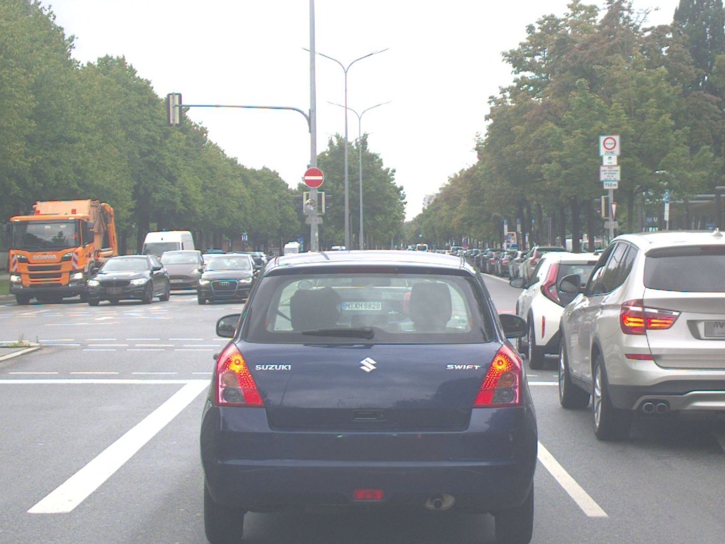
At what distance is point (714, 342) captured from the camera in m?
13.4

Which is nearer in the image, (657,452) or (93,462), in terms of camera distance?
(93,462)

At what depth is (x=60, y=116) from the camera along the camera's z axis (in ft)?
241

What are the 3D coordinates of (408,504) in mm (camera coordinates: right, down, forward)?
(215, 1081, 8520)

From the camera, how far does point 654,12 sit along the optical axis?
73534 mm

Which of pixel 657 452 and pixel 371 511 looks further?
pixel 657 452

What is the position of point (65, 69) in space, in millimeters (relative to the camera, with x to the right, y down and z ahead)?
(-11839, -7995, 72476)

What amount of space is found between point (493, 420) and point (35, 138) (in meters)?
60.9

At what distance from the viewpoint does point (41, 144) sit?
72.2 m

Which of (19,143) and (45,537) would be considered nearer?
(45,537)

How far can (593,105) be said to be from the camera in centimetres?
6755

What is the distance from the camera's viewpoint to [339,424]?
335 inches

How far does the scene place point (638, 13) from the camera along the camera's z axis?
76025 mm

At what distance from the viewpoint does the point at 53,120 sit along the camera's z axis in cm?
6579

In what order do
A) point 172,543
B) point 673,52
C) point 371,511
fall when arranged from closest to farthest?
point 371,511
point 172,543
point 673,52

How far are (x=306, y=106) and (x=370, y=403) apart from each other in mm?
45218

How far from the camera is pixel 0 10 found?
236 feet

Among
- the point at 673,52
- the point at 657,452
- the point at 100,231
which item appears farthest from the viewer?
the point at 673,52

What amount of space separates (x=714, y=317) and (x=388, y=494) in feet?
18.1

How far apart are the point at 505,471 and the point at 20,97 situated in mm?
58329

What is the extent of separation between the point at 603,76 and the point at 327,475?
6687cm

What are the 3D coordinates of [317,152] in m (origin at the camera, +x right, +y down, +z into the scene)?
(-1.32, -3.48, 53.30)

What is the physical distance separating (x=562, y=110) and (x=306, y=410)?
216 ft
